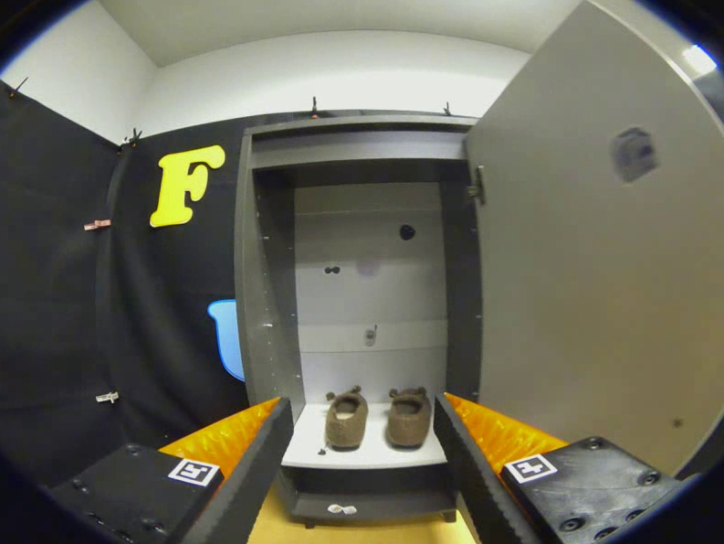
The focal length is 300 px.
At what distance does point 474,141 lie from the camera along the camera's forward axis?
40.3 centimetres

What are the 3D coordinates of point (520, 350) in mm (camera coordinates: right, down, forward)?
(192, 109, 315)

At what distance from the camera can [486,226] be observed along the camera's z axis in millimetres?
403

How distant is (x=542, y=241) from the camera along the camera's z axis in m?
0.273

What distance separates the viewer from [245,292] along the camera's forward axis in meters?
0.405

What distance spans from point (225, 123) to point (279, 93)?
0.848 ft

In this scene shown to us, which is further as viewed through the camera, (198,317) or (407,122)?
(198,317)

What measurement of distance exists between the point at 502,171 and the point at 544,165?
3.57 inches

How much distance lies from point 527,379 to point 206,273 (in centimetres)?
87.9

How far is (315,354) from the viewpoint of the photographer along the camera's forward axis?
0.689 m

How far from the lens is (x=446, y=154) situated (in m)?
0.434

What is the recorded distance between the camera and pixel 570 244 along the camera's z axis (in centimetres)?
22.9

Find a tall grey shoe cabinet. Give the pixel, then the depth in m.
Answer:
(267, 298), 0.496 m

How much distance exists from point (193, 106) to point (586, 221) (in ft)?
4.590

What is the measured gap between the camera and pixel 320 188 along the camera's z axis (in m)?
0.712

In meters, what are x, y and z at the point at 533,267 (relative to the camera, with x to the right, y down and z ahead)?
(0.189, -0.006, 0.293)

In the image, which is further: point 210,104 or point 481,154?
point 210,104
